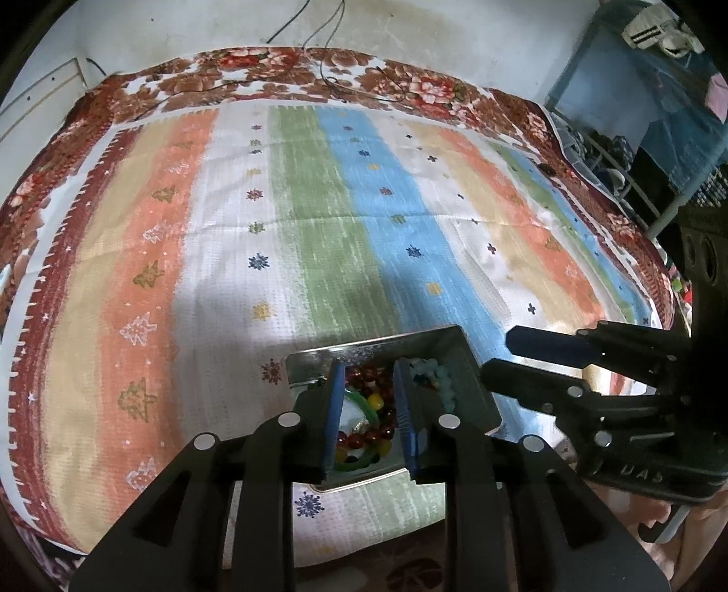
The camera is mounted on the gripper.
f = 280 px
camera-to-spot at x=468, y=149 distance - 24 inches
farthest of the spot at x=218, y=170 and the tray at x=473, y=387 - the spot at x=218, y=170
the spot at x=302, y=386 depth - 9 inches
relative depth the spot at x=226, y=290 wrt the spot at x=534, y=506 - 8 inches
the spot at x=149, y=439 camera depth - 6 inches
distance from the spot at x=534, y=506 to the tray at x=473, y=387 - 7 inches
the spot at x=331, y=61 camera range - 27 inches
